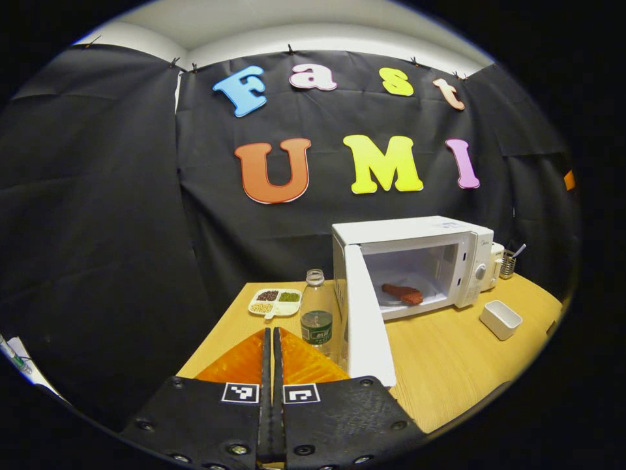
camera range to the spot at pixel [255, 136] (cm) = 74.7
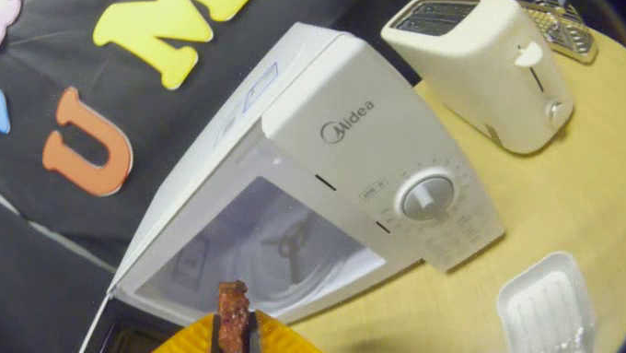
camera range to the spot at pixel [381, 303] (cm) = 33.1
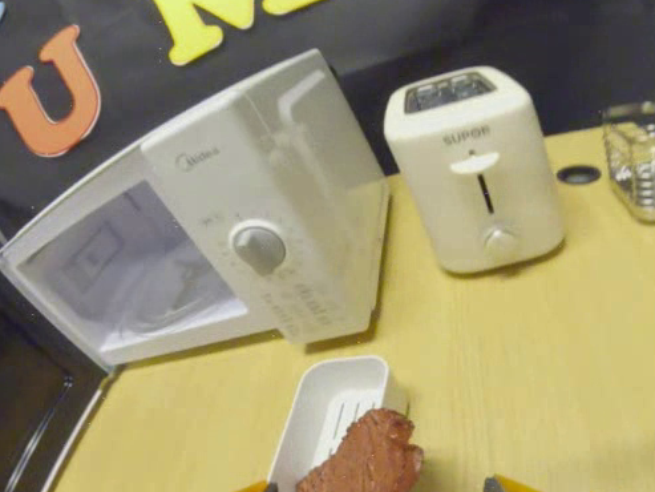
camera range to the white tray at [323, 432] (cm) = 29.0
